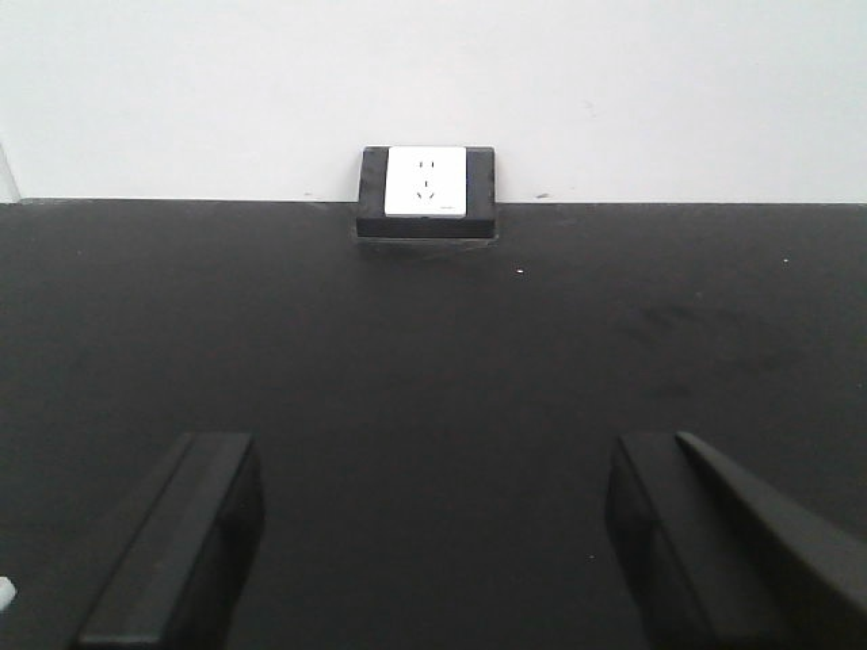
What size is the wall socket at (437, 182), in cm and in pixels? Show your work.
Physical span ≈ 8.6 cm
Opposite edges: (386, 182), (466, 182)
Span in pixels = 466 - 386 = 80 px
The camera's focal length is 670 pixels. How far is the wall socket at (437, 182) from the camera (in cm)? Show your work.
Depth = focal length · physical span / span in pixels = 670 · 8.6 / 80 = 72.0 cm
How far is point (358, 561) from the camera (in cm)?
39.7
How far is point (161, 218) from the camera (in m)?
0.76
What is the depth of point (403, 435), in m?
0.48
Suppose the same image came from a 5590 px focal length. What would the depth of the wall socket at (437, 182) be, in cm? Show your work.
Depth = focal length · physical span / span in pixels = 5590 · 8.6 / 80 = 600.9 cm
